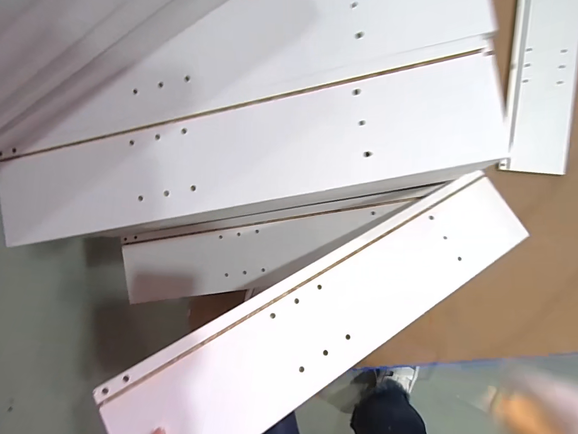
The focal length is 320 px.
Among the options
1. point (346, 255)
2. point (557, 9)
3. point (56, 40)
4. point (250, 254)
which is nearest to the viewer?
point (56, 40)

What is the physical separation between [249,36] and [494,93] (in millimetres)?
258

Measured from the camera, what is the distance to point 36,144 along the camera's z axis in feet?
1.258

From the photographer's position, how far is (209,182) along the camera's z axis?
354 mm

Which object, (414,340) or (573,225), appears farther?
(414,340)

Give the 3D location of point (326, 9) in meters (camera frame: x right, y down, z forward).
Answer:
(0.039, -0.215, 0.327)

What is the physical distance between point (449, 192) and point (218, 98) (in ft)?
1.108

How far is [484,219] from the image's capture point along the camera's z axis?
0.458 m

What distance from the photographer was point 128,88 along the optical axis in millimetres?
362

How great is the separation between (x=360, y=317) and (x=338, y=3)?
344mm

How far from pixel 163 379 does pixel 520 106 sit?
0.776 meters

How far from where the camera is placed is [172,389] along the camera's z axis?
0.328 m

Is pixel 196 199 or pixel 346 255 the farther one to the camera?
pixel 346 255

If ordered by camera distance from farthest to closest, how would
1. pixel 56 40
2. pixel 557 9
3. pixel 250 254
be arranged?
pixel 557 9, pixel 250 254, pixel 56 40

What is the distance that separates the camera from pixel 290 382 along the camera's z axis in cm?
35.0

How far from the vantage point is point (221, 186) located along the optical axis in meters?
0.354

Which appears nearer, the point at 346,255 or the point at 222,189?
the point at 222,189

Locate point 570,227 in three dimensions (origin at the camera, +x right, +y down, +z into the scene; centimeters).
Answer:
(57.8, 2.1, 66.0)

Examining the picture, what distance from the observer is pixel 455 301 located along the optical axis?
0.770m

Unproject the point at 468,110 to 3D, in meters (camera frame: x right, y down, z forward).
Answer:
(0.175, -0.104, 0.310)

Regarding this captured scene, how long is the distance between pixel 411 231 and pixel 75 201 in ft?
1.373

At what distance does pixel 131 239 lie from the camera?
0.564 metres

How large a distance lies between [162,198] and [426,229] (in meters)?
0.339
